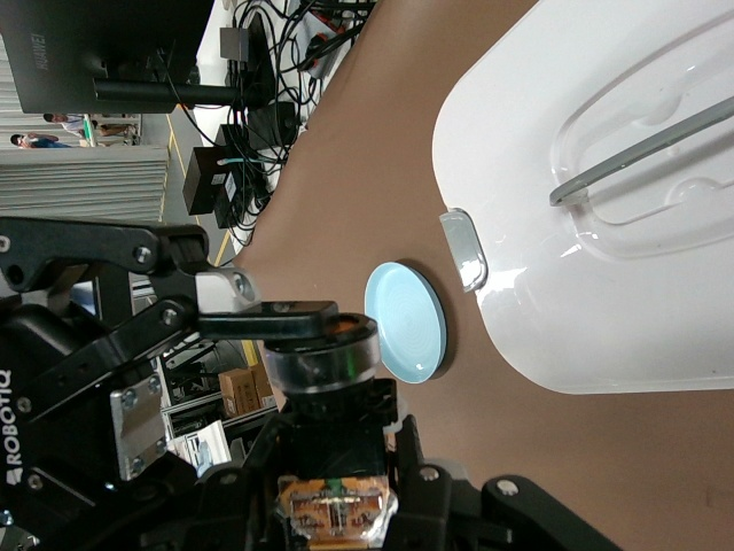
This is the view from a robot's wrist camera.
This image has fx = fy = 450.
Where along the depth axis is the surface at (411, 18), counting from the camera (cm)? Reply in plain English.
Seen from the camera, the surface at (411, 18) lies at a depth of 56.0 cm.

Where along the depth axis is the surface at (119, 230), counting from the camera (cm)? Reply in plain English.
Seen from the camera, the surface at (119, 230) lies at a depth of 14.6 cm.

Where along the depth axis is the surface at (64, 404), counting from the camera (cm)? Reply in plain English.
Seen from the camera, the surface at (64, 404) lies at a depth of 15.0 cm.

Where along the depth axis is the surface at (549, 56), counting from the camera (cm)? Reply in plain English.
Seen from the camera, the surface at (549, 56) lies at a depth of 26.3 cm.

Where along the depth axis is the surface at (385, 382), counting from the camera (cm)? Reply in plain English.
Seen from the camera, the surface at (385, 382) lies at a depth of 14.6 cm.

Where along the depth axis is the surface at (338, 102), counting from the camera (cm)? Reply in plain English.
Seen from the camera, the surface at (338, 102) lies at a depth of 73.2 cm.

